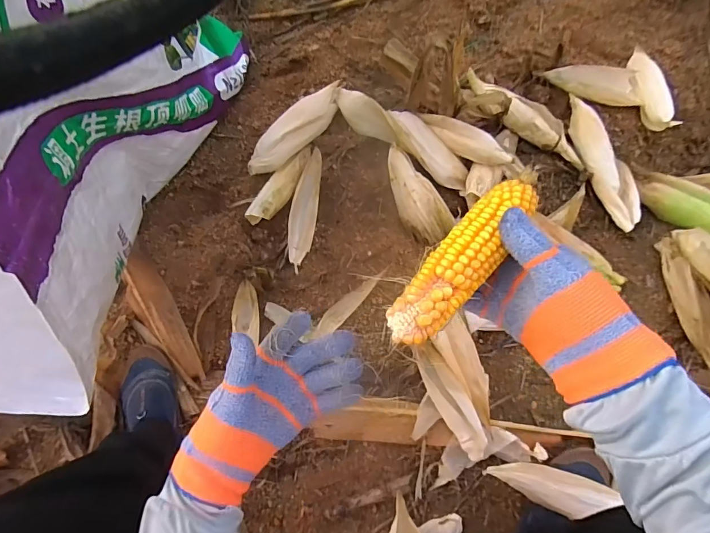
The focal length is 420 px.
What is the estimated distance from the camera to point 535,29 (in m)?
1.006

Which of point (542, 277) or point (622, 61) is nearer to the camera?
point (542, 277)

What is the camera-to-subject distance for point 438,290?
283 mm

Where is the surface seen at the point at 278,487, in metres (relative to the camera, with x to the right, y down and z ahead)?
(-0.124, 0.352, 0.656)

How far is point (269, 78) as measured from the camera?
907mm

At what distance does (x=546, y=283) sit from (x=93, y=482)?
0.420m

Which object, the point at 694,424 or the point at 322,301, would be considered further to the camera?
the point at 322,301

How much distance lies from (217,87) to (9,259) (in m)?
0.550

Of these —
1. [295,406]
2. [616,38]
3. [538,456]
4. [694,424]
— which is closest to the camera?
[694,424]

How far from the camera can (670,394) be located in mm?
239

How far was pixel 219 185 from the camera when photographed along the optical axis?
809mm

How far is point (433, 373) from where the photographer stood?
27.30 inches

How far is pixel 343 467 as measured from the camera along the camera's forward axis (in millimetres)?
666

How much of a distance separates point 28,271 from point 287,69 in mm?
727

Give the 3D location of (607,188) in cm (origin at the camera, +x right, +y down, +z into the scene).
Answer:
(46.3, -14.4, 81.3)

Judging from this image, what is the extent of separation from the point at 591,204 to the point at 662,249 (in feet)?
0.458

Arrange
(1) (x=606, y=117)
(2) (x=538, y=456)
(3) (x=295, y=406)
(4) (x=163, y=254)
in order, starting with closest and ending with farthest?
(3) (x=295, y=406) → (2) (x=538, y=456) → (4) (x=163, y=254) → (1) (x=606, y=117)

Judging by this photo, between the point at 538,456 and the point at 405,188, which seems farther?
the point at 405,188

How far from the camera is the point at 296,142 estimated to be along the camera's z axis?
81.1 cm

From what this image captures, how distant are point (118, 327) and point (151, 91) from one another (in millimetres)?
389

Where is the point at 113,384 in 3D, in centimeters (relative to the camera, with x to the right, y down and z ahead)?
(-39.7, 19.5, 65.3)

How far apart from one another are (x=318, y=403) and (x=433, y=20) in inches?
37.15

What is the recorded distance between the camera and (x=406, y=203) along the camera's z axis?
822 mm
